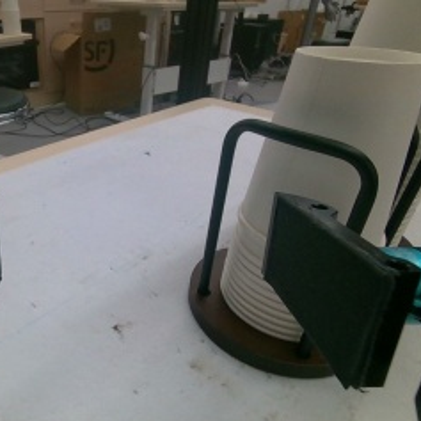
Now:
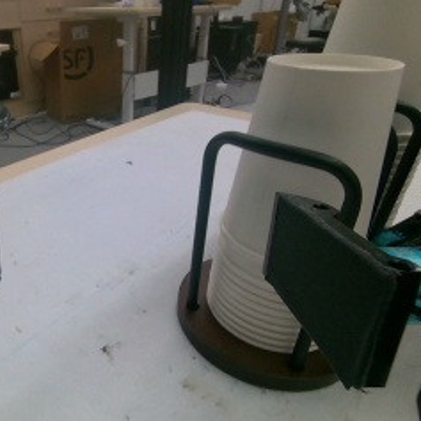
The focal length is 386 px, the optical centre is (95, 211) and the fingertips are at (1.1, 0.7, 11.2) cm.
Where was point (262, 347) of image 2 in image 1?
[270, 334]
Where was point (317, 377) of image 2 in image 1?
[322, 365]
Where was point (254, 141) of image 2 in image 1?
[276, 128]
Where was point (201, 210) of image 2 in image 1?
[216, 203]
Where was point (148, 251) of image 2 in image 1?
[162, 238]
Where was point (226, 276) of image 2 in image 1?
[241, 263]
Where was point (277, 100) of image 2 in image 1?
[302, 91]
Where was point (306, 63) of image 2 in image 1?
[333, 55]
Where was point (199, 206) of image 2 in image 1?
[215, 199]
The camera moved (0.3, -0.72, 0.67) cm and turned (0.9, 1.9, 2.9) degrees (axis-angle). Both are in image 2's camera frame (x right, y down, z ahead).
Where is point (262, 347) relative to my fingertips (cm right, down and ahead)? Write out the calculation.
Match in image 1: (270, 334)
Lens distortion: small
Corrected for the turn = (270, 334) rotated by (-0.9, -1.9, -2.9) degrees = (262, 330)
Shift in y = 330 − 347 = -17 px
Pixels from centre = 330 − 211 = 119 px
Depth = (focal length × move down − pixels from centre × move ahead) / shift = (386 × (-0.72) − 119 × 0.67) / (-17) = (-277.92 − 79.73) / (-17) = -357.65 / (-17) = 21.0 cm
Right of the camera = (x − centre x) × depth / focal length = (262 − 95) × 21.0 / 386 = 9.1 cm
Down from the camera = (y − centre y) × depth / focal length = (347 − 211) × 21.0 / 386 = 7.4 cm
From the fingertips = (right, down, depth) − fingertips = (9.1, 7.4, 21.0) − (1.1, 0.7, 11.2) = (8.0, 6.7, 9.8) cm
Would the fingertips close on that exact spot? no
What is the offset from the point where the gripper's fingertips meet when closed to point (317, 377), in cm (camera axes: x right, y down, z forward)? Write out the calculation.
Match in image 1: (322, 365)
Lens distortion: small
Corrected for the turn = (322, 365) rotated by (-0.9, -1.9, -2.9) degrees = (314, 358)
Shift in y = 358 − 377 = -19 px
Pixels from centre = 358 − 211 = 147 px
Depth = (focal length × move down − pixels from centre × move ahead) / shift = (386 × (-0.72) − 147 × 0.67) / (-19) = (-277.92 − 98.49) / (-19) = -376.41 / (-19) = 19.8 cm
Right of the camera = (x − centre x) × depth / focal length = (317 − 95) × 19.8 / 386 = 11.4 cm
Down from the camera = (y − centre y) × depth / focal length = (377 − 211) × 19.8 / 386 = 8.5 cm
From the fingertips = (right, down, depth) − fingertips = (11.4, 8.5, 19.8) − (1.1, 0.7, 11.2) = (10.3, 7.8, 8.6) cm
Would the fingertips close on that exact spot? no
